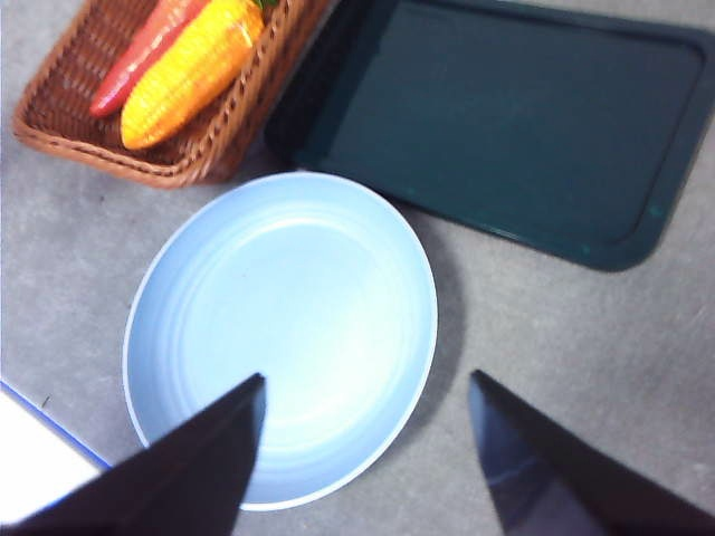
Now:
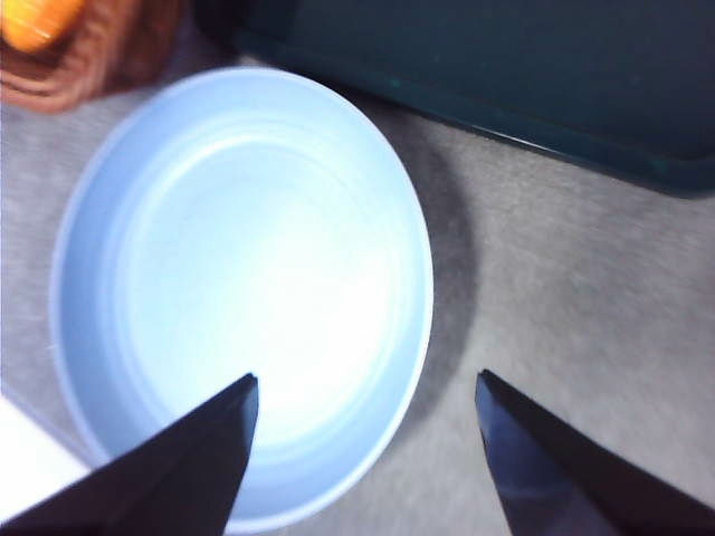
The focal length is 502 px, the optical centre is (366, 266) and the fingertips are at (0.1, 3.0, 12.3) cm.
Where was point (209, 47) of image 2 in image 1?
[273, 161]
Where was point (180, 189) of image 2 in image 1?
[242, 254]
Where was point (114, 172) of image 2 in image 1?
[194, 237]
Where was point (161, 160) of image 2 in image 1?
[233, 231]
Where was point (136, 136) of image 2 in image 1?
[217, 212]
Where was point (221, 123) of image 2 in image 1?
[281, 209]
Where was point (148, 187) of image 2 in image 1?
[219, 249]
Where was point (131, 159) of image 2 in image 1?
[209, 228]
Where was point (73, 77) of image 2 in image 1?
[189, 166]
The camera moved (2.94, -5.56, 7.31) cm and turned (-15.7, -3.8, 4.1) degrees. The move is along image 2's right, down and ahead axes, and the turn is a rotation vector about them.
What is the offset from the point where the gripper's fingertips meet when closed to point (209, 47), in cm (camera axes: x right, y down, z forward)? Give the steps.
In image 1: (273, 161)
Lens distortion: small
With the camera's turn undone = (273, 161) rotated by (15.7, 3.8, -4.1) degrees = (287, 14)
Disparity in x = 287 − 209 = 78 px
Pixels from centre = 287 − 366 = -79 px
Depth = (focal length × move right − pixels from centre × move ahead) / disparity = (502 × 2.94 − (-79) × 7.31) / 78 = (1475.88 − (-577.49)) / 78 = 2053.37 / 78 = 26.3 cm
Right of the camera = (x − centre x) × depth / focal length = (209 − 366) × 26.3 / 502 = -8.2 cm
Down from the camera = (y − centre y) × depth / focal length = (47 − 266) × 26.3 / 502 = -11.5 cm
Offset = (right, down, depth) − fingertips = (-8.2, -11.5, 26.3) − (0.1, 3.0, 12.3) = (-8.3, -14.5, 14.0) cm
If I closed now, would that point be between the fingertips? no
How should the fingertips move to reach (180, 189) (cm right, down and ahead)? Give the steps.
In image 1: (242, 254)
Lens distortion: small
With the camera's turn undone = (242, 254) rotated by (15.7, 3.8, -4.1) degrees = (267, 121)
Disparity in x = 267 − 180 = 87 px
Pixels from centre = 267 − 366 = -99 px
Depth = (focal length × move right − pixels from centre × move ahead) / disparity = (502 × 2.94 − (-99) × 7.31) / 87 = (1475.88 − (-723.69)) / 87 = 2199.57 / 87 = 25.3 cm
Right of the camera = (x − centre x) × depth / focal length = (180 − 366) × 25.3 / 502 = -9.4 cm
Down from the camera = (y − centre y) × depth / focal length = (189 − 266) × 25.3 / 502 = -3.9 cm
Offset = (right, down, depth) − fingertips = (-9.4, -3.9, 25.3) − (0.1, 3.0, 12.3) = (-9.5, -6.9, 13.0) cm
If I closed now, would that point be between the fingertips? no
